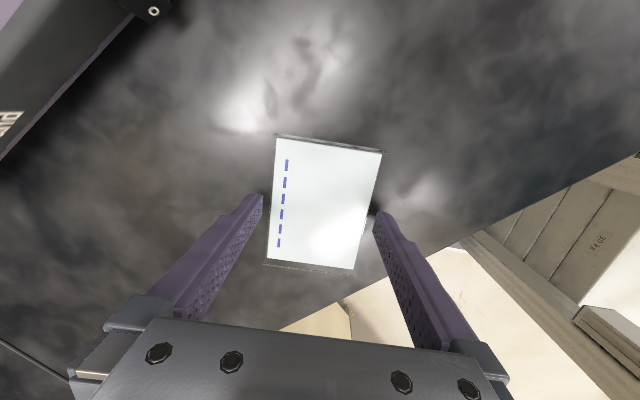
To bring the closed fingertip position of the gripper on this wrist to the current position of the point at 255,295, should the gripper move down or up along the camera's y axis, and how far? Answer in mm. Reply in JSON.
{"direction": "down", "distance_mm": 77}

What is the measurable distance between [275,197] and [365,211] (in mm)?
66

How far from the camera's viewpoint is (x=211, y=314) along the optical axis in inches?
8.72

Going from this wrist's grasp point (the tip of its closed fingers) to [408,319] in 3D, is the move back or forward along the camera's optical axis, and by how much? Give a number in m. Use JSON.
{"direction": "back", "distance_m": 0.071}

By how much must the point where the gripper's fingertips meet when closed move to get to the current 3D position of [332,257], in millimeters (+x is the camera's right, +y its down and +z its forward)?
(11, 36, 18)

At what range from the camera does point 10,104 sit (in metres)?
0.124

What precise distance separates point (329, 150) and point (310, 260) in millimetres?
89

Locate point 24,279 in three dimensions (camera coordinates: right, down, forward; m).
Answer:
(-0.267, 0.072, 0.210)

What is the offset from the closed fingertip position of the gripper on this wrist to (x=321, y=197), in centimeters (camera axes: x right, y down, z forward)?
(0.2, -1.2, -0.1)

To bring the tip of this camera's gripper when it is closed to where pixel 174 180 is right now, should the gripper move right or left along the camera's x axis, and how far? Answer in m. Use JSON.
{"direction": "left", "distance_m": 0.107}

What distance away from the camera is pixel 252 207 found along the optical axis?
14.2 centimetres

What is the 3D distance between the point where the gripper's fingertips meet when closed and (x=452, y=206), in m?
0.101

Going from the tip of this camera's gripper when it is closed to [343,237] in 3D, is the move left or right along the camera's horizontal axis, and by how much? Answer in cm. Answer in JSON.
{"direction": "right", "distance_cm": 1.9}

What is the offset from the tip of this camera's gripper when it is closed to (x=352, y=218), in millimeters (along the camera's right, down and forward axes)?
(25, 4, 5)

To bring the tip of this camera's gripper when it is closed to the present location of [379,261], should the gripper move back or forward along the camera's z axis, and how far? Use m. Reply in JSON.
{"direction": "forward", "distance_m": 0.027}

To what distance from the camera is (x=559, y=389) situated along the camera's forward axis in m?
1.587

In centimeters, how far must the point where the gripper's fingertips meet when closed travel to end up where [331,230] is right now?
1.9

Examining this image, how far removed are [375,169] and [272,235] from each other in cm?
9.1

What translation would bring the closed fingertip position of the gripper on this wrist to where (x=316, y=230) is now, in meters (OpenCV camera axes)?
(-0.002, 0.013, 0.009)

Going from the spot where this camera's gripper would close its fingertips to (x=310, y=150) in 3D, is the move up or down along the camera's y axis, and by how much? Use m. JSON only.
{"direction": "up", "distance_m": 0.043}
